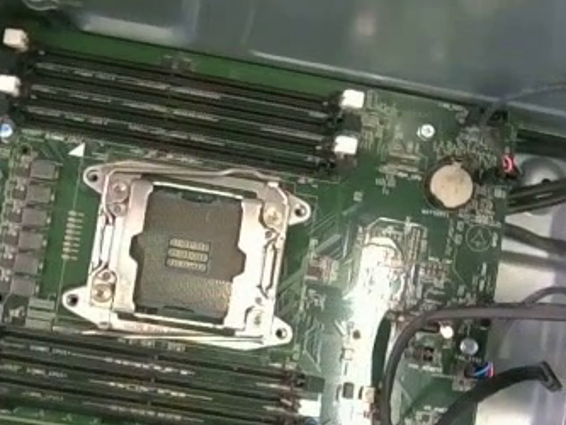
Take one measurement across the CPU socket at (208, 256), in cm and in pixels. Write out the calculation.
True size ~ 8.3 cm
Edges: (96, 239), (279, 267)
Size in pixels = sqrt((279 - 96)**2 + (267 - 239)**2) = 185 px
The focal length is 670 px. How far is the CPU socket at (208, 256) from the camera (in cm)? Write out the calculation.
Depth = focal length * true size / size in pixels = 670 * 8.3 / 185 = 30.1 cm
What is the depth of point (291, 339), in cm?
30.6
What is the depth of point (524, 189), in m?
0.326
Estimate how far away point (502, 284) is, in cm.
32.8
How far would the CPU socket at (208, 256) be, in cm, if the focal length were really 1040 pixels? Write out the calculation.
Depth = focal length * true size / size in pixels = 1040 * 8.3 / 185 = 46.7 cm
